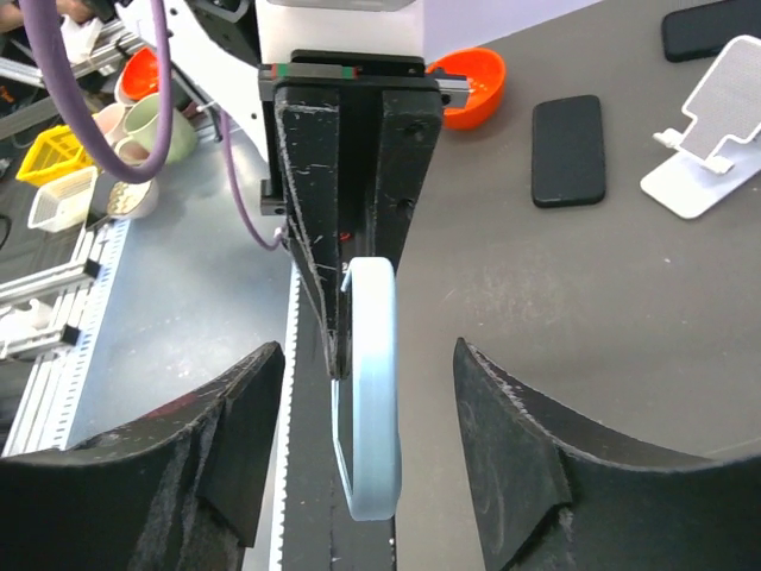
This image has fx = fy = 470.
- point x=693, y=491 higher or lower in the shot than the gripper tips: lower
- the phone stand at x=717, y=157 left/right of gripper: right
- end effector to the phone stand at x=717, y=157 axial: 26.6cm
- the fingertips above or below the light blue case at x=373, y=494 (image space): above
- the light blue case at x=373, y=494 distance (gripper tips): 4.4cm
